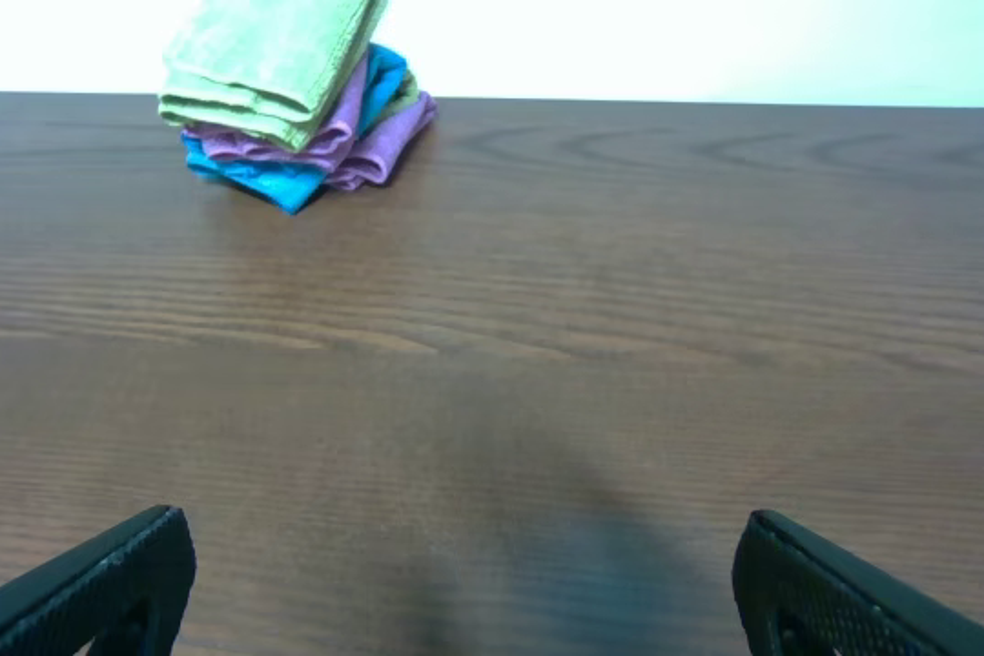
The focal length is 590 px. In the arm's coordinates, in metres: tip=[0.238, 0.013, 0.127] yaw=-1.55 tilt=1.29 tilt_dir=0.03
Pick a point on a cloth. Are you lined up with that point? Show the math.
Cloth: pixel (265, 55)
Where the gripper would land if lowered straight down: below the picture
Offset right in the picture ≈ -0.123 m
Offset up in the picture ≈ 0.336 m
Picture right, in the arm's axes = (cos(yaw), sin(yaw)) = (cos(-1.55), sin(-1.55)) = (0.021, -1.000)
Picture up, in the arm's axes = (-sin(yaw), cos(yaw)) = (1.000, 0.021)
Move = offset right × picture right + offset up × picture up = -0.123 × (0.021, -1.000) + 0.336 × (1.000, 0.021) = (0.333, 0.130) m
Goal = tip + move = (0.238, 0.013) + (0.333, 0.130) = (0.571, 0.143) m
Distance to move = √(0.333² + 0.130²) = 0.357 m
Lined up (within 0.02 m)? 0.357 ≥ 0.02, so no
